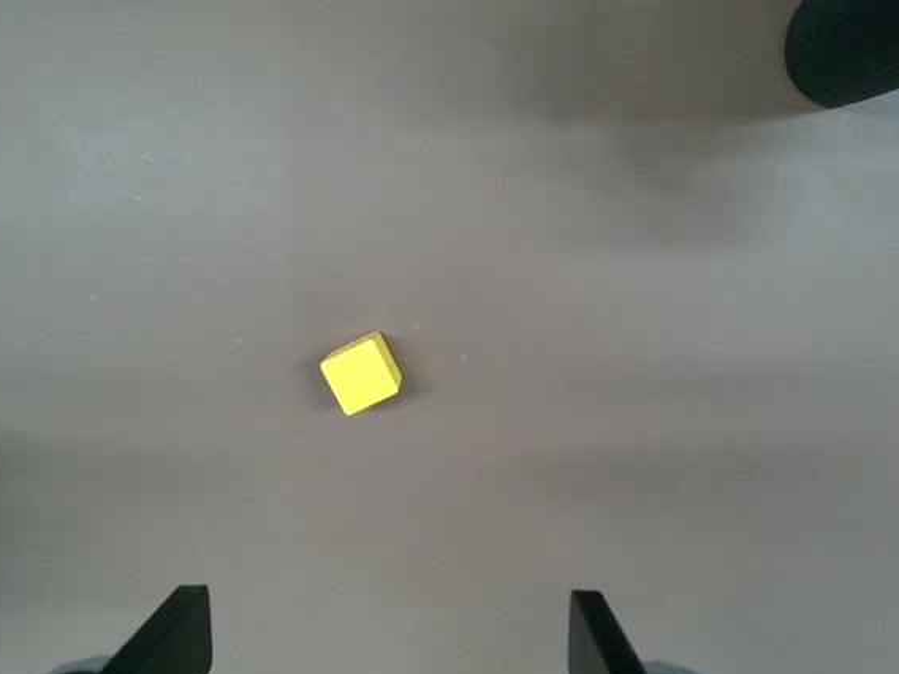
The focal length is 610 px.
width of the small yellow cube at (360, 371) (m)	0.054
